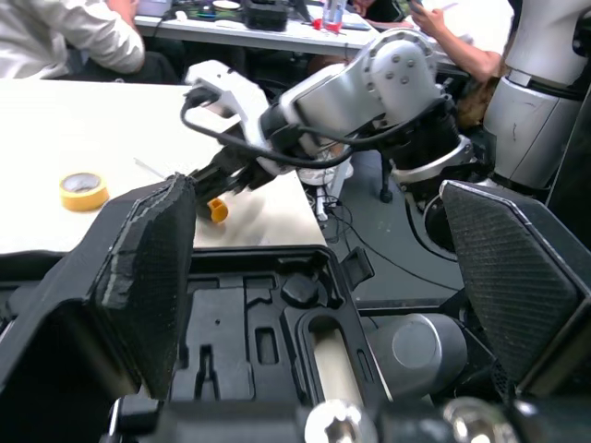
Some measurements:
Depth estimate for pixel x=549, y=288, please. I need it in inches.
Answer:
2.4 inches
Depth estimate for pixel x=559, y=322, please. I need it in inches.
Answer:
2.3 inches
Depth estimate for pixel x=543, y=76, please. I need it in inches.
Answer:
11.1 inches
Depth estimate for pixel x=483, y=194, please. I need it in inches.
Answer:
3.2 inches
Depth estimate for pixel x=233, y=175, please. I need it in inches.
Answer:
13.0 inches
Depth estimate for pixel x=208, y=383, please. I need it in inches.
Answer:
9.1 inches
